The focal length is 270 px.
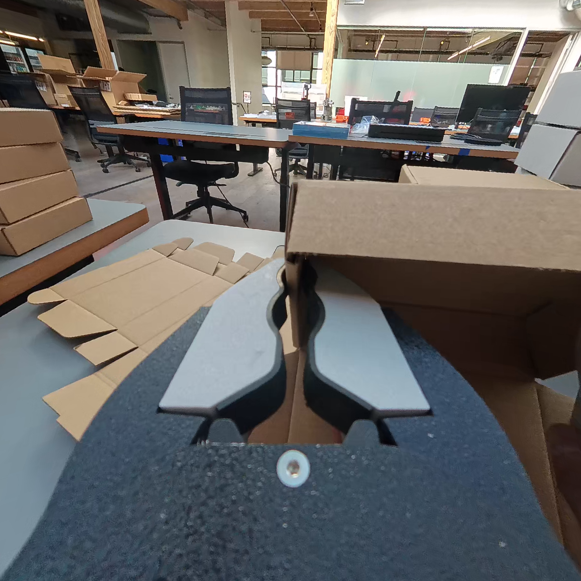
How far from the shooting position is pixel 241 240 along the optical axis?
52.6 cm

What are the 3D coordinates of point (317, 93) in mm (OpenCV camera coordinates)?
(474, -3544, 4683)

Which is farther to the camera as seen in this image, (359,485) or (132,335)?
(132,335)

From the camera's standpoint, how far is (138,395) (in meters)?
0.07

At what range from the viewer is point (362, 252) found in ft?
0.30

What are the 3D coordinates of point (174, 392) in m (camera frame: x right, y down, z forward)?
(-0.028, 0.025, 0.067)

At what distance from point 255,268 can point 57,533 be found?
39.1 cm

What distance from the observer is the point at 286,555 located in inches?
1.60

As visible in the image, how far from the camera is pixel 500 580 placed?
1.50 inches

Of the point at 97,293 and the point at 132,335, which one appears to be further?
the point at 97,293

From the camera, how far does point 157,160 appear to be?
205.4cm

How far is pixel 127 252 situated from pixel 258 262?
0.23 metres

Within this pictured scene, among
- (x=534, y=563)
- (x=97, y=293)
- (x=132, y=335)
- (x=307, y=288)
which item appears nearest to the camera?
(x=534, y=563)

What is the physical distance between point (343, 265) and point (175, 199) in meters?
3.19

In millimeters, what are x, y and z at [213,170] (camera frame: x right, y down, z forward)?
(-613, -965, 2120)

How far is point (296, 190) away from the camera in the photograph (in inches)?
4.18

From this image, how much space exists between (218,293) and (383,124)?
1.58 metres

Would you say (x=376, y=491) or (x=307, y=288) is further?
(x=307, y=288)

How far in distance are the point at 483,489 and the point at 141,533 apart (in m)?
0.06

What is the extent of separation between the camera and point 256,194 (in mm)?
3254

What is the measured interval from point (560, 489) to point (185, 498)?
15.0 cm

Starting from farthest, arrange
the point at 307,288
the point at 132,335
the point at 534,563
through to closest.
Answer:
1. the point at 132,335
2. the point at 307,288
3. the point at 534,563

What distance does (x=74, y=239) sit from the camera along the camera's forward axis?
17.14 inches
